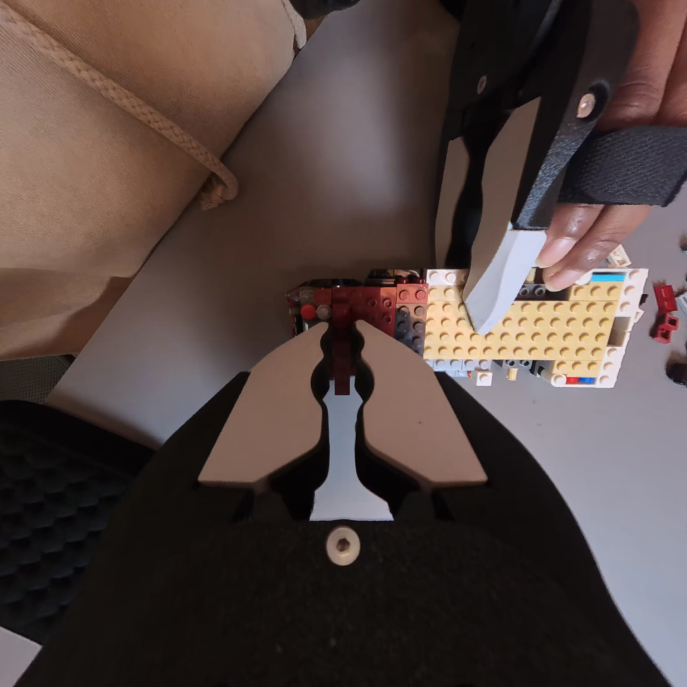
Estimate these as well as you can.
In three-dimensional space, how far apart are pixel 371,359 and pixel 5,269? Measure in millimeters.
195
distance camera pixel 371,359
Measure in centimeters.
10.1
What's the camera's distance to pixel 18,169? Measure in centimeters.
12.2
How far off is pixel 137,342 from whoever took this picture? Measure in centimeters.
19.4
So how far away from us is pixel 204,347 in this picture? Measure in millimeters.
192
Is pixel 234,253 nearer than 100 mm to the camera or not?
no
